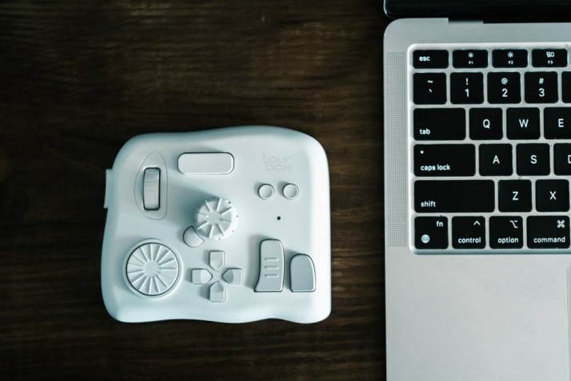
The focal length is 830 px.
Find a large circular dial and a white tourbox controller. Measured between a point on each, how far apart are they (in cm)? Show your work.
Large circular dial: pixel (152, 269), depth ≈ 41.9 cm
White tourbox controller: pixel (218, 227), depth ≈ 41.4 cm
Difference across the image ≈ 4.0 cm
Depth difference = 41.9 - 41.4 = 0.5 cm
Distance = sqrt(difference across the image^2 + depth difference^2) = sqrt(4.0^2 + 0.5^2) = 4.0 cm
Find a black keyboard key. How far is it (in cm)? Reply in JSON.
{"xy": [454, 195], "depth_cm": 43.0}
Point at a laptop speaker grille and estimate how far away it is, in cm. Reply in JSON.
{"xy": [396, 148], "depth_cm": 43.3}
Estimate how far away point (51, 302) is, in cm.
44.5
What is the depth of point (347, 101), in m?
0.447
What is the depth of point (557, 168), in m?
0.429
